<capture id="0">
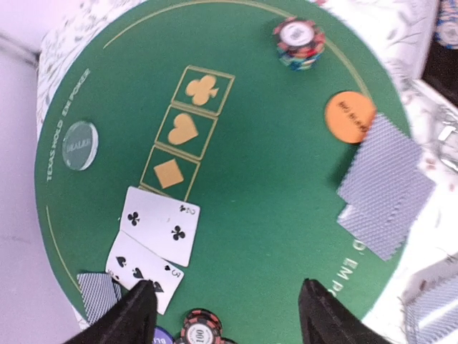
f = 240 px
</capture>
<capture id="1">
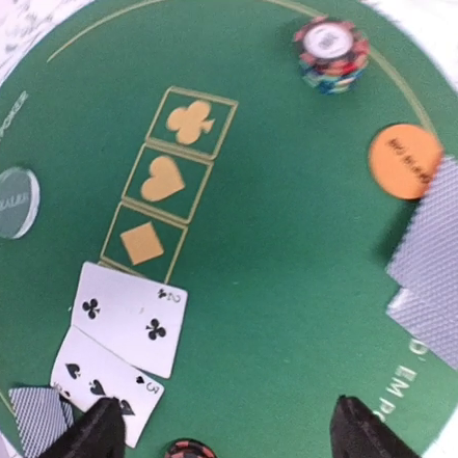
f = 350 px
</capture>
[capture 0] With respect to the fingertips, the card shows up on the left side of the frame.
